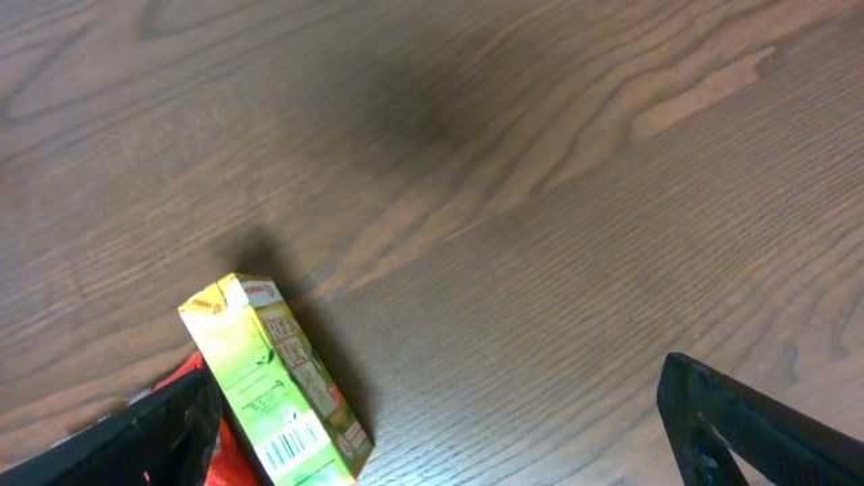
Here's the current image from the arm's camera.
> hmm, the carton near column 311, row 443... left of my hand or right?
left
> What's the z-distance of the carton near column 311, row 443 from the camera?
22.8 centimeters
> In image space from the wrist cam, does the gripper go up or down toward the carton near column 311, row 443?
down
